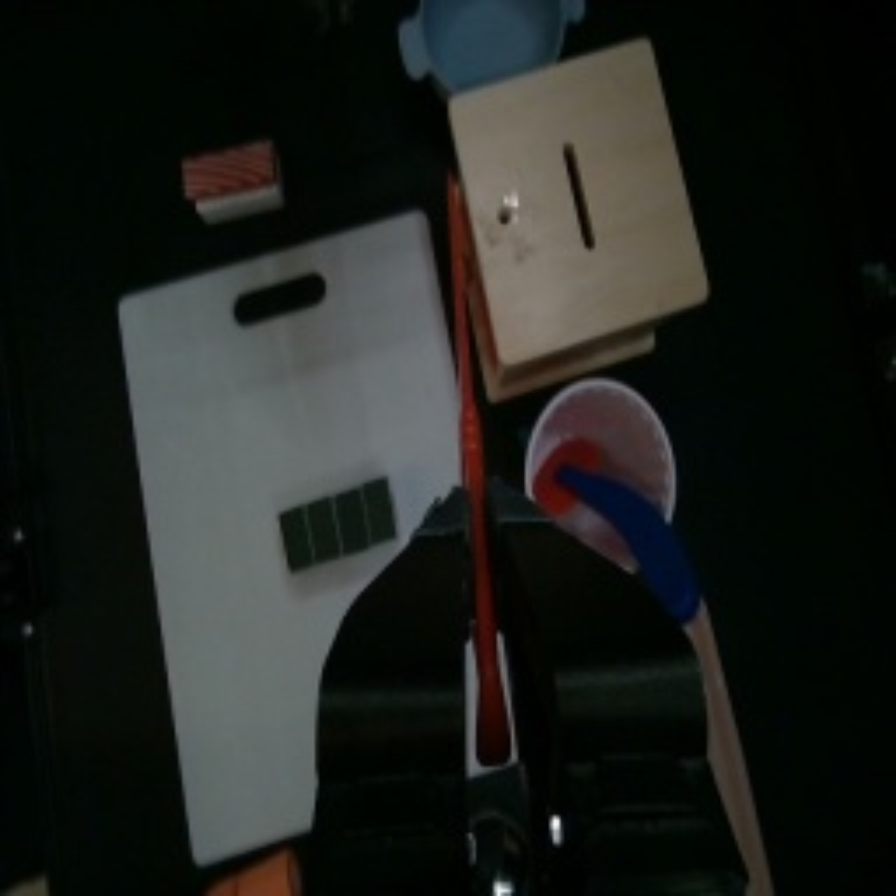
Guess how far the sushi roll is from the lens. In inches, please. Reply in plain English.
The camera is separated from the sushi roll by 18.0 inches.
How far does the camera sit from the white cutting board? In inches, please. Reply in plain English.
The image puts the white cutting board at a depth of 17.8 inches.
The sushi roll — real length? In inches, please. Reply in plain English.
Judging from the image, the sushi roll is about 3.7 inches long.
